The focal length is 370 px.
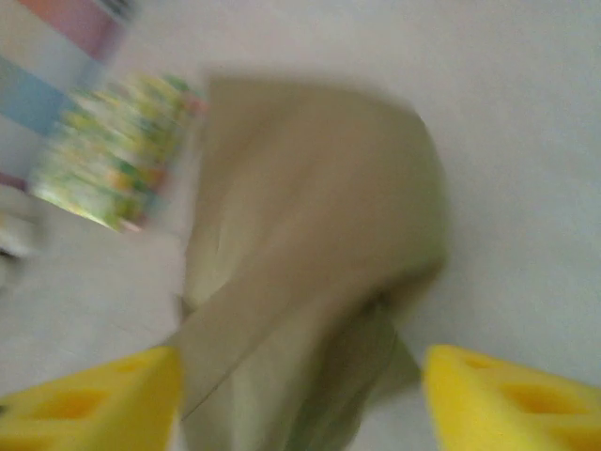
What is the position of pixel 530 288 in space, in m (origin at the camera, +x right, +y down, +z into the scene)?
(0.158, 0.042, 0.246)

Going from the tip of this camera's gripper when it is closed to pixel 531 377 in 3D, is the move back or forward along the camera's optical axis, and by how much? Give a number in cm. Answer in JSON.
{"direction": "back", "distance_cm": 2.1}

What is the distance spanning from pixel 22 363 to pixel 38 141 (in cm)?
39.4

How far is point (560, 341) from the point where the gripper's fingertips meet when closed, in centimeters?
21.8

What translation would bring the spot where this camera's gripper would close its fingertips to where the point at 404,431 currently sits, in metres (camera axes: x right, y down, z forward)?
(0.074, 0.108, 0.162)

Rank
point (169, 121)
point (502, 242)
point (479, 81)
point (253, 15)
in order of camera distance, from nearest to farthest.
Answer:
point (502, 242) < point (479, 81) < point (169, 121) < point (253, 15)

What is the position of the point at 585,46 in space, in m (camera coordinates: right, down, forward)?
(0.218, -0.136, 0.276)

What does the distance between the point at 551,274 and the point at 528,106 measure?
131 millimetres

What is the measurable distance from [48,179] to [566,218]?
22.40 inches

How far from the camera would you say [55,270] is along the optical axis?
514 mm

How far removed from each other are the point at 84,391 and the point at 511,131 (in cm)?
31.5

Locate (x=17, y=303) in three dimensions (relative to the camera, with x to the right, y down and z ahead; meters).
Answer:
(-0.408, 0.112, 0.535)

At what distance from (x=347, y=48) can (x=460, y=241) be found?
0.238 metres

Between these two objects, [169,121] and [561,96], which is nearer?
[561,96]

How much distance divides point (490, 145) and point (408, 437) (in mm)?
225

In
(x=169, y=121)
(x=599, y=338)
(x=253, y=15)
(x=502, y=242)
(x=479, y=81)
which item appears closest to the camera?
(x=599, y=338)

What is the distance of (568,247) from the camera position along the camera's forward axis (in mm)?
243

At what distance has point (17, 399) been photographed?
67mm

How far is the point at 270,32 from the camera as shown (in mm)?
453

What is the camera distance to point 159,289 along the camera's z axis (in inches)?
16.08

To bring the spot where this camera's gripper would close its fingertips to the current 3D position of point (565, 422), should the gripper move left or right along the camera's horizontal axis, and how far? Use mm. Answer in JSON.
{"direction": "right", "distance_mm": 41}

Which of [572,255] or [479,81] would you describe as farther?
[479,81]

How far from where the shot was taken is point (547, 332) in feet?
0.771

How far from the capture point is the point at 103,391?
2.76 inches

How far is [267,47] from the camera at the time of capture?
0.448 metres

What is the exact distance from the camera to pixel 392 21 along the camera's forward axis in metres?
0.370

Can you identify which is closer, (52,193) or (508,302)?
(508,302)
